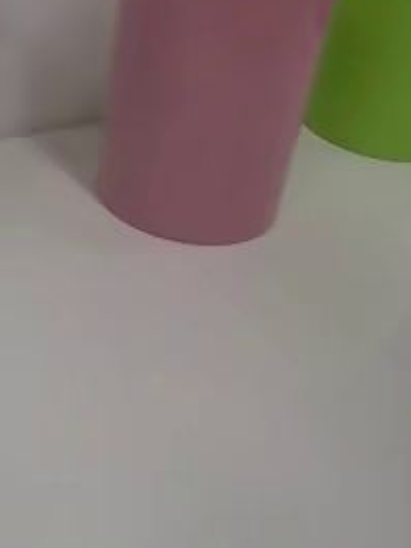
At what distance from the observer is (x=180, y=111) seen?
52.8 cm

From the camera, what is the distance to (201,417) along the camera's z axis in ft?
1.482

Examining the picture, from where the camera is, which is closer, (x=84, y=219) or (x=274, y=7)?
(x=274, y=7)

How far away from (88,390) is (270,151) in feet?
0.704

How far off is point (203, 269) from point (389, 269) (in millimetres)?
143

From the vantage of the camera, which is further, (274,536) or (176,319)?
(176,319)

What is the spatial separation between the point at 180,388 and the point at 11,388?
9.2 centimetres

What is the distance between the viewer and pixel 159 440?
0.432 m

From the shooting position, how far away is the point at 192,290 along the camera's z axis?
54.3 cm

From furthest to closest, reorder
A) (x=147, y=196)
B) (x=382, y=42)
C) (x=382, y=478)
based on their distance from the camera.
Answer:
(x=382, y=42) → (x=147, y=196) → (x=382, y=478)

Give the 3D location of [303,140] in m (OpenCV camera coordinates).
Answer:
(0.093, -0.128, 0.782)

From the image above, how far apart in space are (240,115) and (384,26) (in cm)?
24.9

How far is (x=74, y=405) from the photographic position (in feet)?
1.434

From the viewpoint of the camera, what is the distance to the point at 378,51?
723 mm

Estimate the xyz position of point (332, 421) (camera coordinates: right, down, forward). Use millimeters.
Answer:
(68, 78, 470)

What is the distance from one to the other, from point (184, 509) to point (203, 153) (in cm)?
23.7

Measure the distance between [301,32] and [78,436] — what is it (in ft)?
0.928

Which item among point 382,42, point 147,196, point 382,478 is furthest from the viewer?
point 382,42

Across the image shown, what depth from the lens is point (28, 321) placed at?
1.583 feet

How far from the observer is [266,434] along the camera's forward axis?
452 millimetres

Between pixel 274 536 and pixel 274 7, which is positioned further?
pixel 274 7

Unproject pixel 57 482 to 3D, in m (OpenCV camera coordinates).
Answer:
(-0.070, 0.096, 0.396)

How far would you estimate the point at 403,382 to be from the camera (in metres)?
0.512
